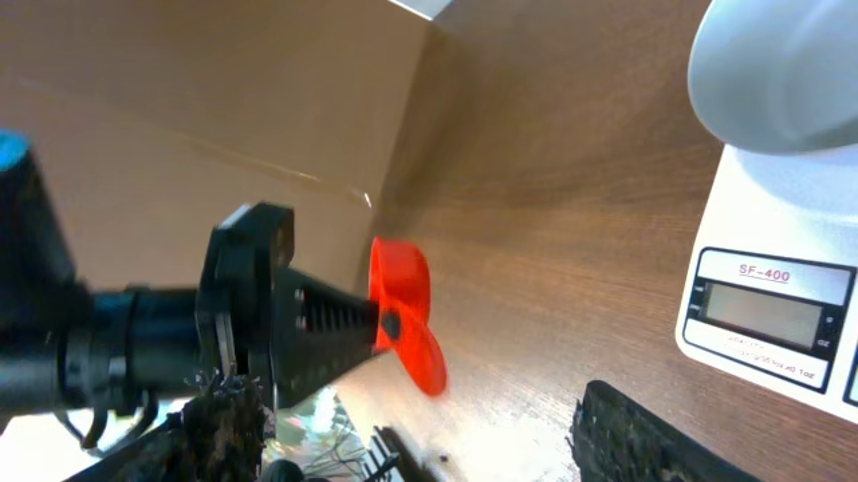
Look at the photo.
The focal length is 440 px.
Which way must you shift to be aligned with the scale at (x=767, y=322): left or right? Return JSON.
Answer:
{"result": "right"}
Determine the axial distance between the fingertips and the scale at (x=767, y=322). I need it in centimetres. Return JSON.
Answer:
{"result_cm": 10.3}
